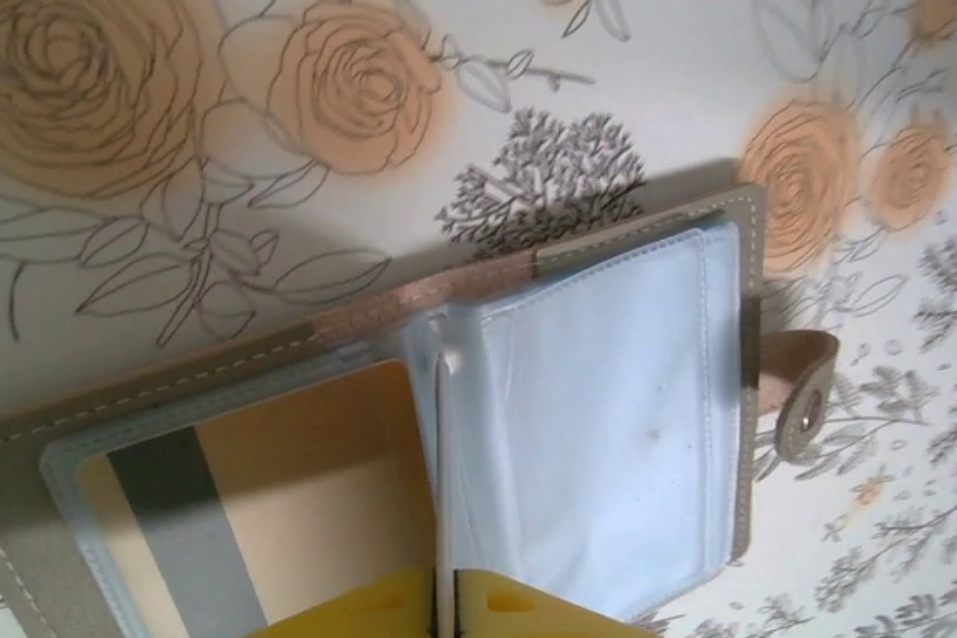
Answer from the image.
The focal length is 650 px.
To keep a tool well away from the cream card near (304, 486), on which side of the light blue card near (610, 437) should it wait, right or left in the image?
Answer: right
Picture this frame reflected across its vertical center line. On which side of the light blue card near (610, 437), right or left, does the cream card near (304, 486) land?
Answer: right
